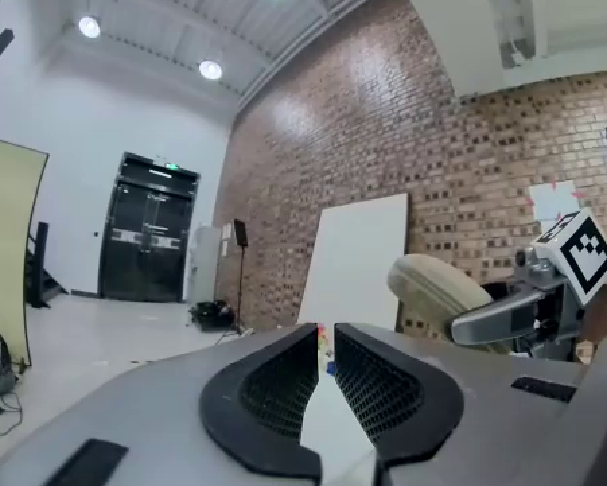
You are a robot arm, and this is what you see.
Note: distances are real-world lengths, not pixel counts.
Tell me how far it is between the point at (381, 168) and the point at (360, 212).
0.44 metres
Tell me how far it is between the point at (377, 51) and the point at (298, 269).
2.78 metres
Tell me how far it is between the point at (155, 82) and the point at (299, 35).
3.78 metres
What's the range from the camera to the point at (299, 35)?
3.11 metres
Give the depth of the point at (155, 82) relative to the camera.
3.72 metres
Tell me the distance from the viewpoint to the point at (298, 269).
2.28 metres
